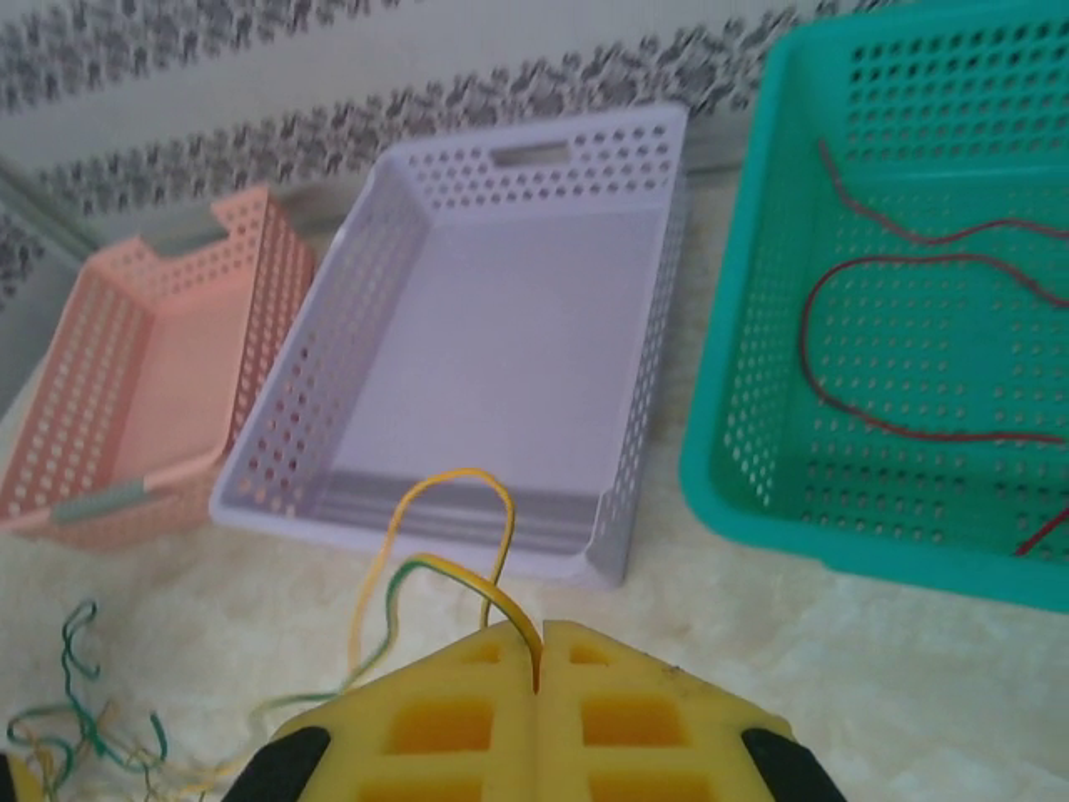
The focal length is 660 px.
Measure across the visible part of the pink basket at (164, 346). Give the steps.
Physical size ≈ 31.9 cm
Edges: (77, 545), (230, 196)
Apparent size = √((230 − 77)² + (545 − 196)²) = 381 px
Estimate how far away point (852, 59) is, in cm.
41.4
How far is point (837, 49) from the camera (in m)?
0.410
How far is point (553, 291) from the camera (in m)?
0.510
